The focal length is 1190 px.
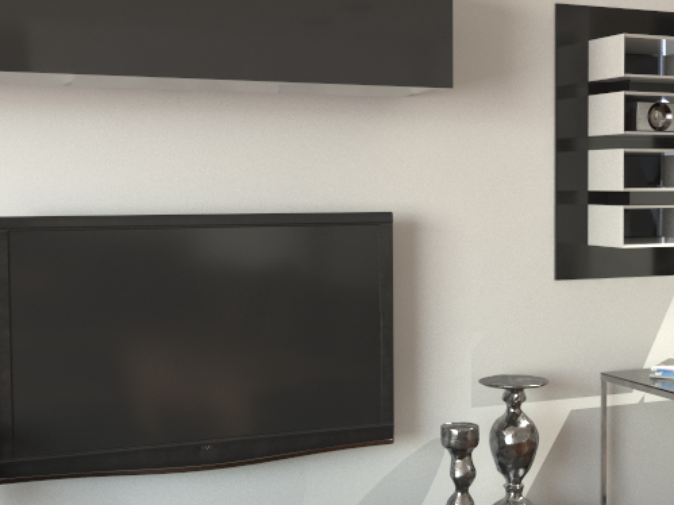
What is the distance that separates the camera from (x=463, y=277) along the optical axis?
12.3 ft

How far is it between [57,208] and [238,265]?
0.51 metres

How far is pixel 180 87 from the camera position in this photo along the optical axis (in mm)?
3332

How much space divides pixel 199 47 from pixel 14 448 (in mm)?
1145

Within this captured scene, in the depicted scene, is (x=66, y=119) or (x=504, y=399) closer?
(x=66, y=119)

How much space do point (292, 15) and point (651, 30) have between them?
4.67ft

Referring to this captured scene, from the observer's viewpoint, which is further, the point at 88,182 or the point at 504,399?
the point at 504,399

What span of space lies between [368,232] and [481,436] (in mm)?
813

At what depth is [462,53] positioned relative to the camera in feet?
12.2

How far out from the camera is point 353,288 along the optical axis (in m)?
3.49

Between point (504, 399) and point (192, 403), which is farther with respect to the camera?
point (504, 399)

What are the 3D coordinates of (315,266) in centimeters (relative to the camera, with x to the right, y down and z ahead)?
(-6, 4, 345)

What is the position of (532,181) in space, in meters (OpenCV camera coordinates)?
(0.64, -0.23, 3.82)

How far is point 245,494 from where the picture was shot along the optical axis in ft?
11.7

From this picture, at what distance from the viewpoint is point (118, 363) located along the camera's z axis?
3.28 metres

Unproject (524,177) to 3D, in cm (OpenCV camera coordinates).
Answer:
(61, -24, 381)

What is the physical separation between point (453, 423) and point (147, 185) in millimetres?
1119

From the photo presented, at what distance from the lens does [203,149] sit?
136 inches

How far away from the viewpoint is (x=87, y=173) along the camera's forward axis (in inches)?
132

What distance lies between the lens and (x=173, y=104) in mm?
3431

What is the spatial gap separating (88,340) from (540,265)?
1.46 meters
